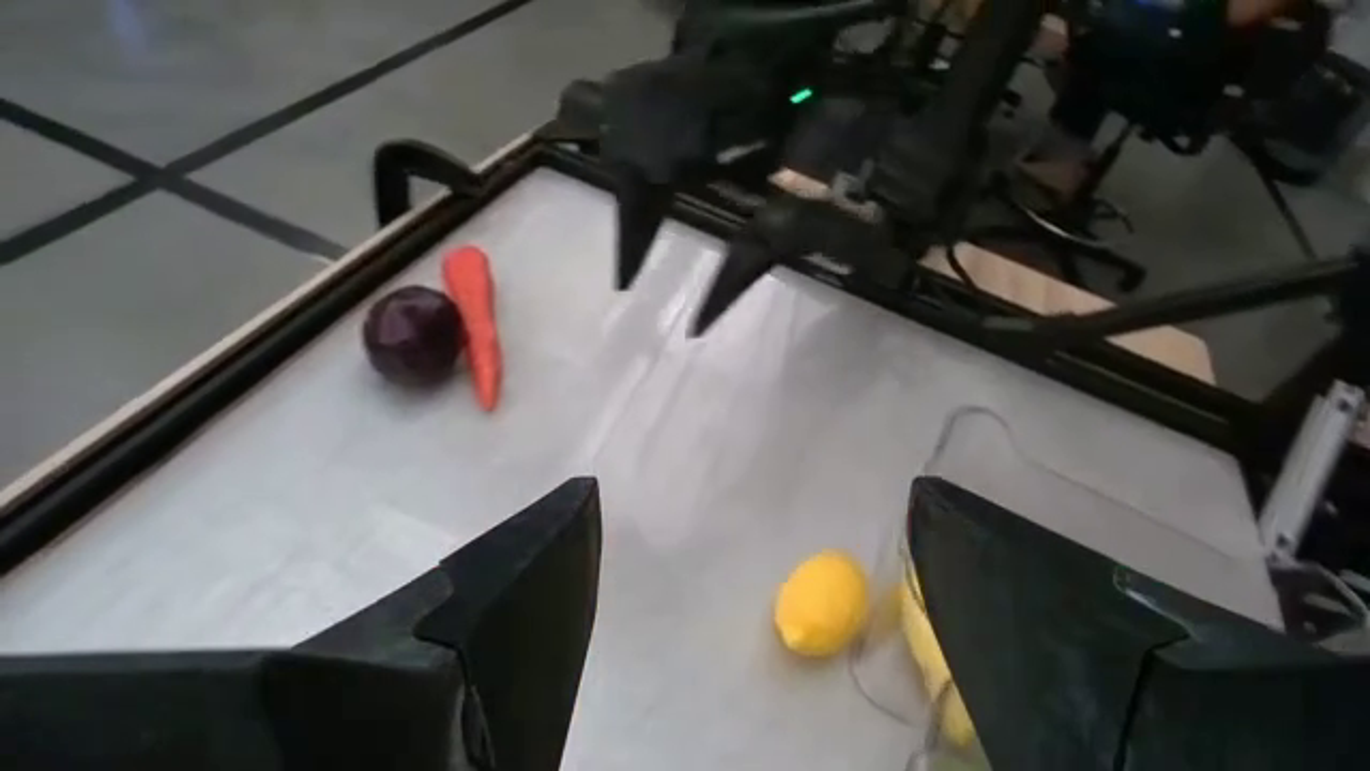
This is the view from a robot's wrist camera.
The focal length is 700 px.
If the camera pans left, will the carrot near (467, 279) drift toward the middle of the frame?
yes
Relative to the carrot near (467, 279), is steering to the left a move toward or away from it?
toward
